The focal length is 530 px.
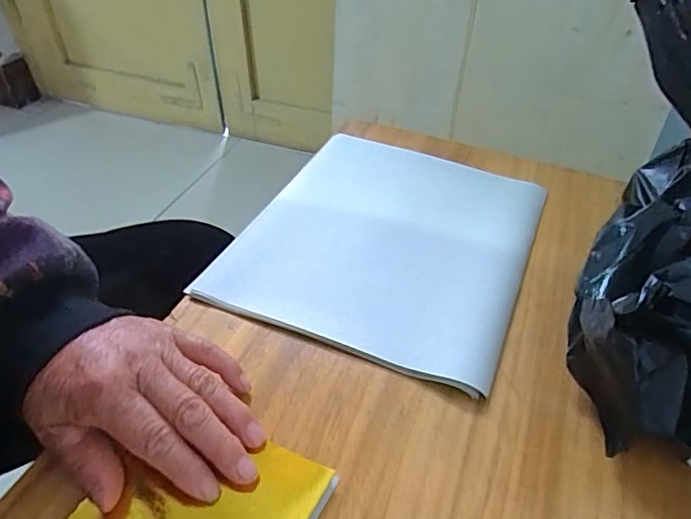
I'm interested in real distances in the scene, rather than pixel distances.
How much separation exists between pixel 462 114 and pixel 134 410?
0.962 meters

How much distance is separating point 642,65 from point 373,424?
2.760 feet

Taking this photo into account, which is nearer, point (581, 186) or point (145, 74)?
point (581, 186)

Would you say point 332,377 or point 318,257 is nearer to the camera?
point 332,377

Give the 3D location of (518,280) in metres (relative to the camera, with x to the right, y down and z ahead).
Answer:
(0.137, 0.016, 0.408)

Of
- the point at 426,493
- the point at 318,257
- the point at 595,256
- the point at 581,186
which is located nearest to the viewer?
the point at 426,493

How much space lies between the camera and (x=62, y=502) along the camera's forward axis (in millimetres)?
278

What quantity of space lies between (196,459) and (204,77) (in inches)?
48.27

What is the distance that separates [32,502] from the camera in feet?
0.908

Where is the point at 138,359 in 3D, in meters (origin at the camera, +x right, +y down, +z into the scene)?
(-0.109, 0.053, 0.284)

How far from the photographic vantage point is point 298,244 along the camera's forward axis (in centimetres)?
42.8

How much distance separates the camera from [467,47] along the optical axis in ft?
3.150

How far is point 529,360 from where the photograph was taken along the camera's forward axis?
0.346 metres

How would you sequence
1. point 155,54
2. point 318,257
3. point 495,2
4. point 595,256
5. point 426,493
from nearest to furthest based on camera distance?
1. point 426,493
2. point 595,256
3. point 318,257
4. point 495,2
5. point 155,54

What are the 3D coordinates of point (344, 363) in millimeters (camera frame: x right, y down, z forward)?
(0, 68, 344)

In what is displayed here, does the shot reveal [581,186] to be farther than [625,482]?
Yes

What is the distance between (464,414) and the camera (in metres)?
0.315

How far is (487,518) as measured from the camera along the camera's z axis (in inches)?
10.68

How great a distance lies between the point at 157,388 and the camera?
283mm

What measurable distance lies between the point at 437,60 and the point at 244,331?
2.626 feet

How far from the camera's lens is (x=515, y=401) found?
0.324 metres

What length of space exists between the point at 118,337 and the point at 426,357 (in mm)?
183

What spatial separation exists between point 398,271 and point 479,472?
0.163m
